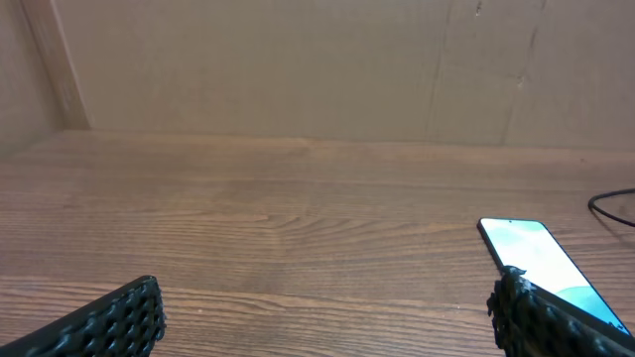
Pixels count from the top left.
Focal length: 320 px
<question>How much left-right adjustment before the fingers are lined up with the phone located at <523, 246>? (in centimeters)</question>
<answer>22.3 right</answer>
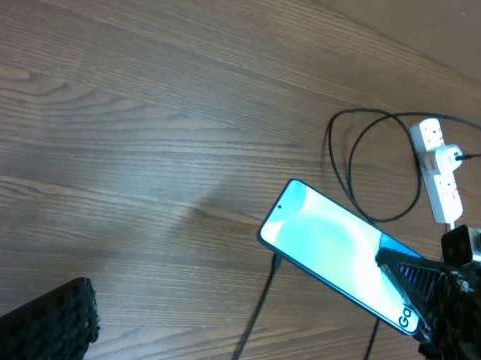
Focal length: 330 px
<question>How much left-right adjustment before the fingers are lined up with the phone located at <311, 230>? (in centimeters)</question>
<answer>5.2 right</answer>
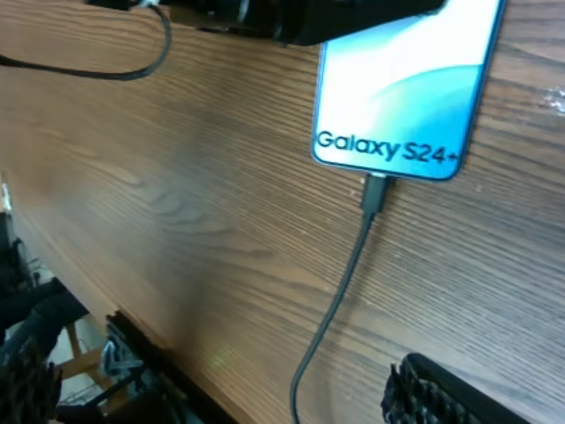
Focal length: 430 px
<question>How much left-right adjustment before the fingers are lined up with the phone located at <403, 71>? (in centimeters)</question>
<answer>8.6 right</answer>
